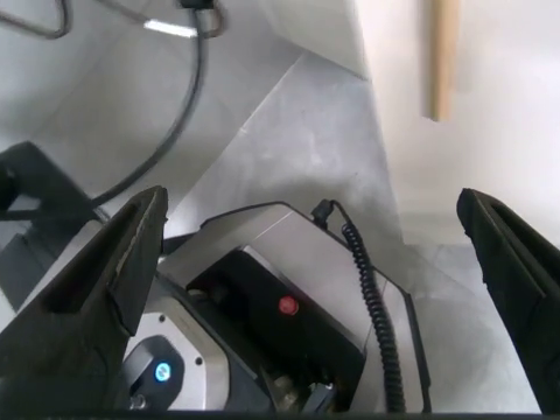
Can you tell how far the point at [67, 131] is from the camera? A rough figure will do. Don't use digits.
twenty-six inches

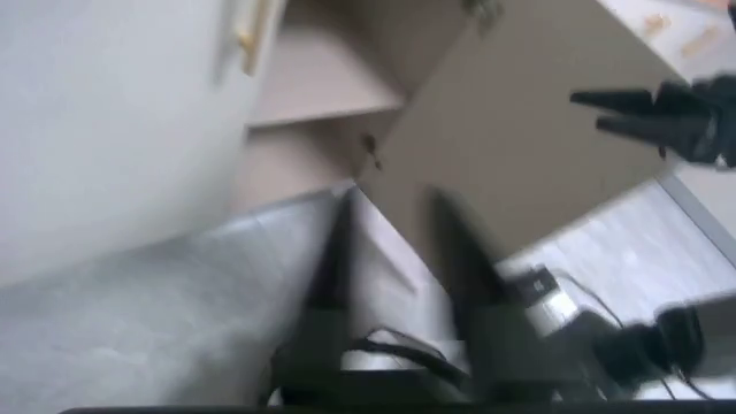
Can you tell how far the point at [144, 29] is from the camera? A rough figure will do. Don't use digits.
fourteen inches

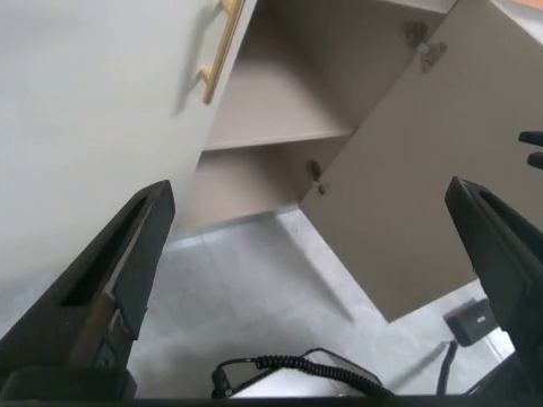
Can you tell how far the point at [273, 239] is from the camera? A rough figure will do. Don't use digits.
forty-one inches

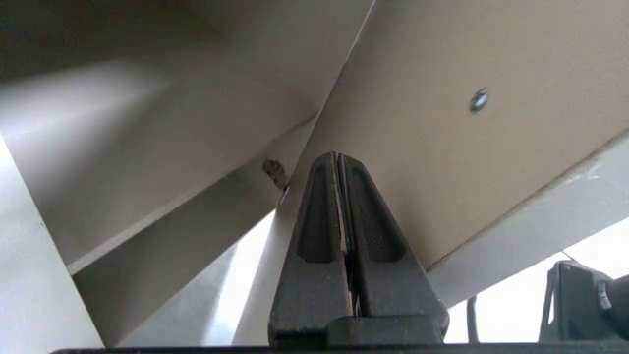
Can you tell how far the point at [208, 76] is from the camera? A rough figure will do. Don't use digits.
eighteen inches

